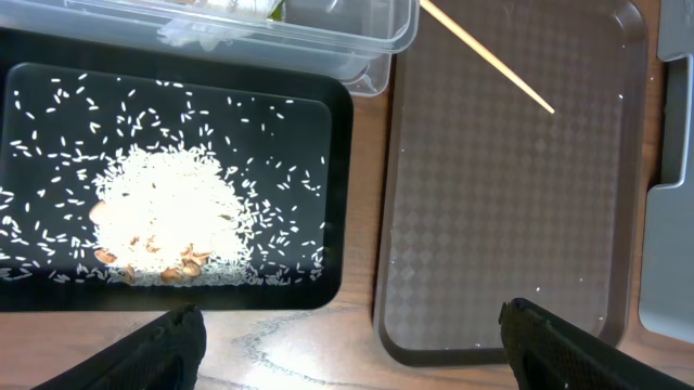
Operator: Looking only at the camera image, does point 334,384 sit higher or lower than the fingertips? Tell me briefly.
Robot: In the camera image, point 334,384 appears lower than the fingertips.
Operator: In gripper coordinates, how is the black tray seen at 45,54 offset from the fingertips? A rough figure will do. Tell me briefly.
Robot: Approximately 22 centimetres left, 5 centimetres up and 21 centimetres forward.
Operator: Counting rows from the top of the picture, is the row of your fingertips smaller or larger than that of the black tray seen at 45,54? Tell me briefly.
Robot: The row number is larger for the fingertips.
